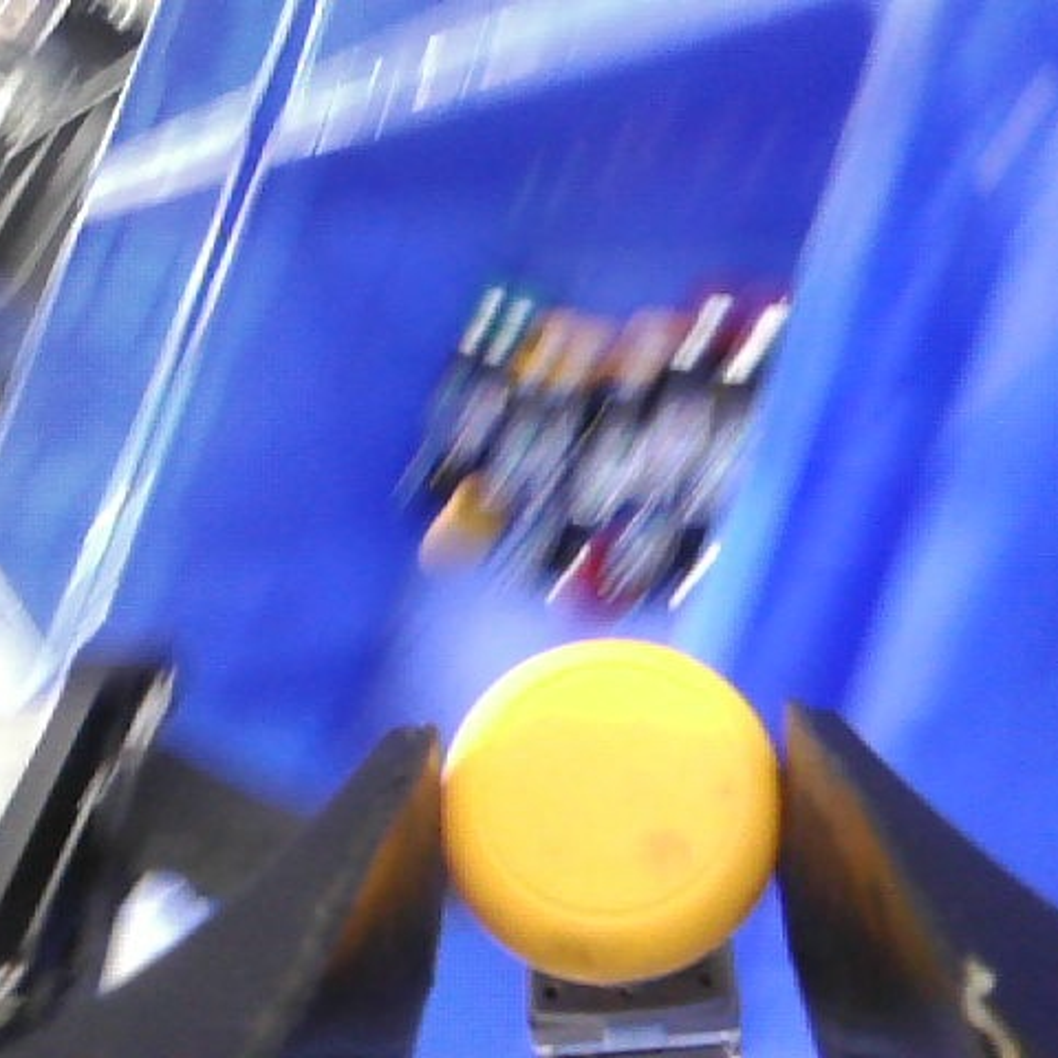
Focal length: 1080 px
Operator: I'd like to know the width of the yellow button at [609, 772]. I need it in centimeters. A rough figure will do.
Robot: 3 centimeters
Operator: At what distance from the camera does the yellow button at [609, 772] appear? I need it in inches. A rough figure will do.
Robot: 4 inches
